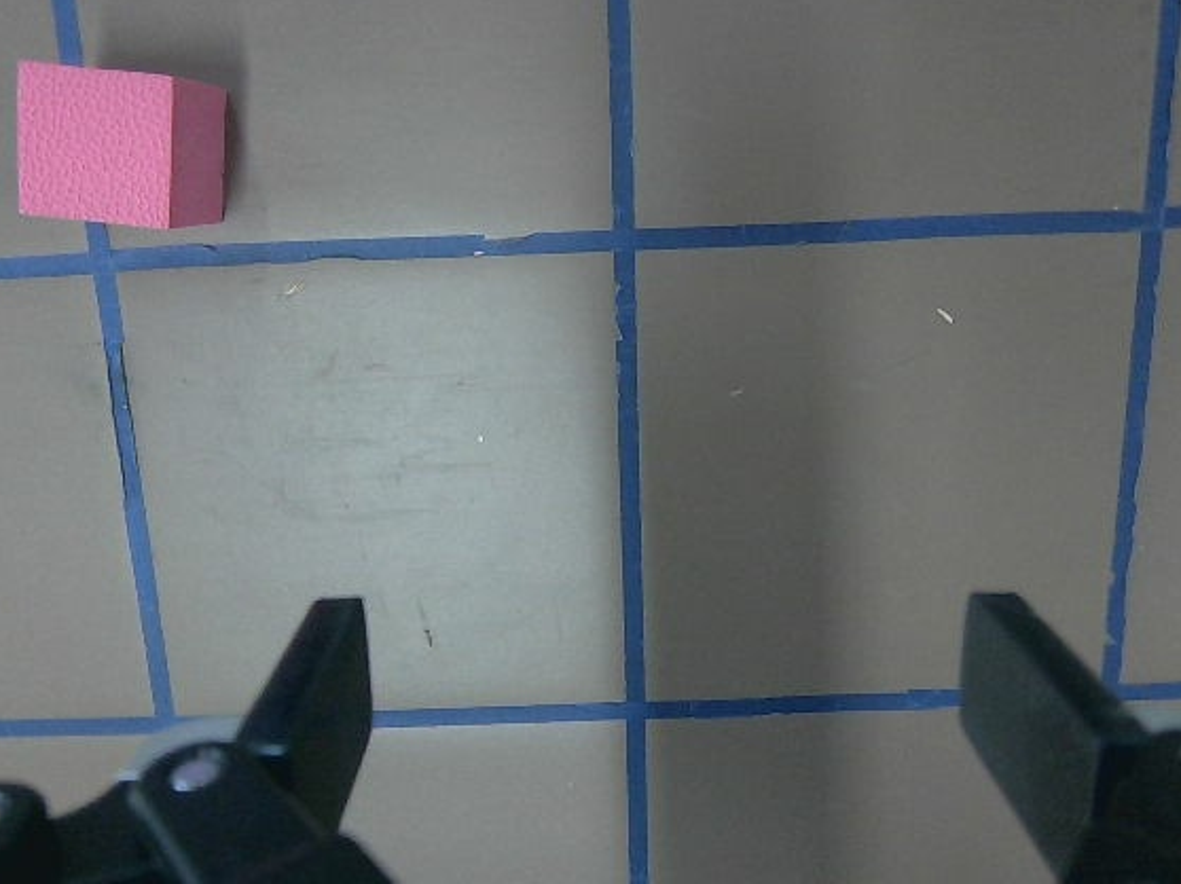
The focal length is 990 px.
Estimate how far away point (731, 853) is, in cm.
52.2
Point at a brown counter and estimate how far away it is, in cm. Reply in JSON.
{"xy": [873, 483], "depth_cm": 47.7}
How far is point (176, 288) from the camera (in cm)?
45.6
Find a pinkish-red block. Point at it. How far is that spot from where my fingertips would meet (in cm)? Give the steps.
Where the fingertips would meet: pixel (664, 613), depth ≈ 15.9 cm
Pinkish-red block: pixel (119, 140), depth ≈ 38.3 cm
Ahead = object depth - fingertip depth = 38.3 - 15.9 = 22.4 cm
Right of the fingertips ≈ -19.5 cm
Down from the fingertips ≈ -12.9 cm
Straight-line distance = sqrt(ahead^2 + right^2 + down^2) = sqrt(22.4^2 + (-19.5)^2 + (-12.9)^2) = 32.4 cm
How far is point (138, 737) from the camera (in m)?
0.507
